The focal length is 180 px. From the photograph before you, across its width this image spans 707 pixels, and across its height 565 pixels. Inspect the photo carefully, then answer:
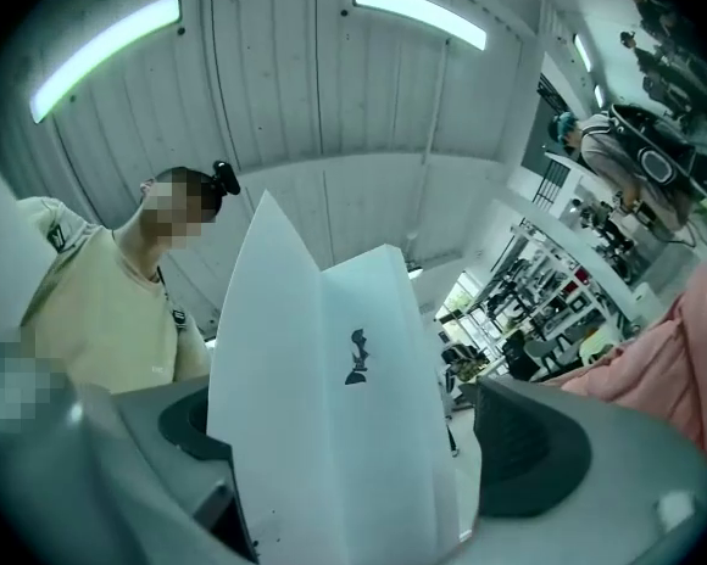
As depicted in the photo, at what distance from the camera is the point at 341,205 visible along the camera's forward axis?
187.8cm

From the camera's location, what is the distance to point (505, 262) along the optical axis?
2.169 metres

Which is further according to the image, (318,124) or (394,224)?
(394,224)

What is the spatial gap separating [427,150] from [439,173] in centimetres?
63.1

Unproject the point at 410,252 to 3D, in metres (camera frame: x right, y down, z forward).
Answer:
(0.905, -0.484, 2.867)

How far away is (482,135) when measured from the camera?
5.667 ft

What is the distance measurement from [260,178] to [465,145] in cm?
234.3

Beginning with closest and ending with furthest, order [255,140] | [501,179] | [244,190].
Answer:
[255,140], [244,190], [501,179]

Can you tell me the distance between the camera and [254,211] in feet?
5.139

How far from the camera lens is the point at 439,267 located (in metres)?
3.280

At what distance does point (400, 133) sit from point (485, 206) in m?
1.963

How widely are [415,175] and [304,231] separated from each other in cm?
141.7

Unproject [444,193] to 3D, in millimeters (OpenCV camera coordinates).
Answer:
(1230, -1238, 2238)

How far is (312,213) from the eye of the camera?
1822 millimetres

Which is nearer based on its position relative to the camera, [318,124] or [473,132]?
[318,124]

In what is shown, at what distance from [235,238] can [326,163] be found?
113.9 centimetres

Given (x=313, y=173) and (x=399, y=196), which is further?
(x=399, y=196)

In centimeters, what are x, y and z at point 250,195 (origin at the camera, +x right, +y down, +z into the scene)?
(-91.4, -77.6, 145.2)

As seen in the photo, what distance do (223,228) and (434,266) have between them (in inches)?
125.44

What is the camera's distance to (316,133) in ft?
4.216

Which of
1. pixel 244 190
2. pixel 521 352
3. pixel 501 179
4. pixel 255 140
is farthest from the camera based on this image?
pixel 501 179

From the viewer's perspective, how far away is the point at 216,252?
66.60 inches

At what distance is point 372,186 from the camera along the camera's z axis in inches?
72.60
